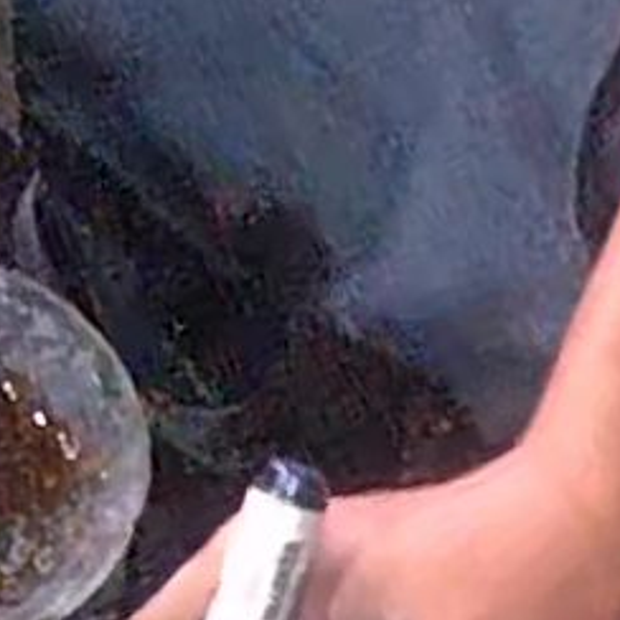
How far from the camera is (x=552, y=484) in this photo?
33.0 centimetres

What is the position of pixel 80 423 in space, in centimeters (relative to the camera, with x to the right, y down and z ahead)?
(-6.6, 3.3, 41.1)

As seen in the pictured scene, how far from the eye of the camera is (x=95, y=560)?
0.38 metres

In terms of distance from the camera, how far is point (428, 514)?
326mm

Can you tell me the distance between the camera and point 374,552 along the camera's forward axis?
0.32 m

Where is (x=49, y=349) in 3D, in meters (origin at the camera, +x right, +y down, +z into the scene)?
(-0.075, 0.011, 0.412)

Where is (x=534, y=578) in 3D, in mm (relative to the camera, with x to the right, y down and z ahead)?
(48, 58, 314)

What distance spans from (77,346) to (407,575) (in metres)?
0.14

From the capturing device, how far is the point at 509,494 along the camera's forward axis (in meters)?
0.33

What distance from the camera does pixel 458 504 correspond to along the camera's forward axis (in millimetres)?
329

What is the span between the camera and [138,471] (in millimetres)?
393

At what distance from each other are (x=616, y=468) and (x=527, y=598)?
0.129 feet

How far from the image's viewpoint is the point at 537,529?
1.052ft

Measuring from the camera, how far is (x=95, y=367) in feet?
1.33
